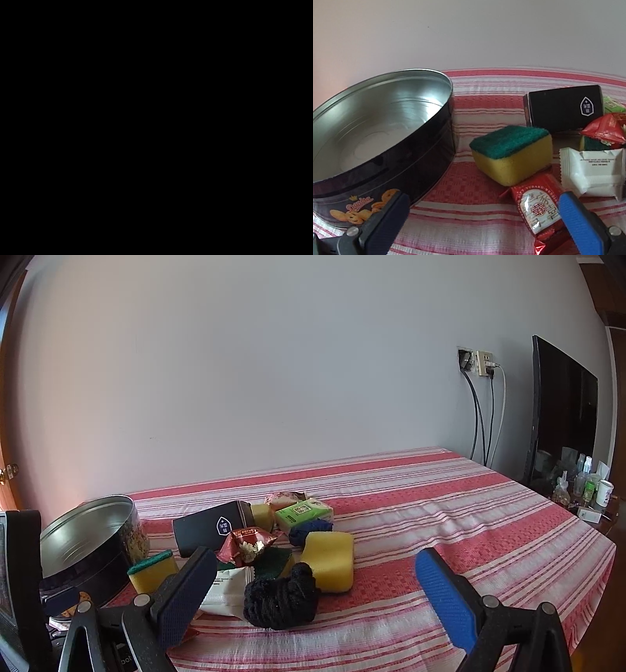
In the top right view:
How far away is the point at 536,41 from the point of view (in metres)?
0.43

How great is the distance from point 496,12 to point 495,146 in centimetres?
40.0

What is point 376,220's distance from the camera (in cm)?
7.1

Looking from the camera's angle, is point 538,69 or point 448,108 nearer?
point 448,108

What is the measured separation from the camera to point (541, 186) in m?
0.12

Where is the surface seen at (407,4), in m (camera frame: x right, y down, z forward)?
(-0.174, -0.334, 0.389)

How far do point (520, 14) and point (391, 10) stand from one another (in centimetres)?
35.0

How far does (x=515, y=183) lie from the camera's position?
135 mm

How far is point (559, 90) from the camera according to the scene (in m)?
0.17

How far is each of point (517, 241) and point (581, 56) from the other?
525mm

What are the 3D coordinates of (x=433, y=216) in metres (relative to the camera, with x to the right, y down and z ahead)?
(-0.033, 0.075, 0.139)

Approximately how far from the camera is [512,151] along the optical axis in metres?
0.14

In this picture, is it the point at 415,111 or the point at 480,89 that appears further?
the point at 480,89

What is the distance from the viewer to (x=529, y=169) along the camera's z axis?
13.8 centimetres

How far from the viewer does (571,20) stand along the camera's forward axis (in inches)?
14.74

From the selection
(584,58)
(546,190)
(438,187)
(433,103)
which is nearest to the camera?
(546,190)

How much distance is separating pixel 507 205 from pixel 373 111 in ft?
0.92

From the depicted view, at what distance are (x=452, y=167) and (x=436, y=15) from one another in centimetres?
41.2

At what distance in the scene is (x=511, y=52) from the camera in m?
0.46

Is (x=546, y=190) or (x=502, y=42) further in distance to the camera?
(x=502, y=42)

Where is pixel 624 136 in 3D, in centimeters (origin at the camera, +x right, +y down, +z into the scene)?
(14.4, 0.5, 12.3)

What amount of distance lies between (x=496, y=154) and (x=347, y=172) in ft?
0.36

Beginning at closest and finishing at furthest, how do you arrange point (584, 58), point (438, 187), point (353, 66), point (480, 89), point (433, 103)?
point (438, 187) → point (433, 103) → point (480, 89) → point (584, 58) → point (353, 66)
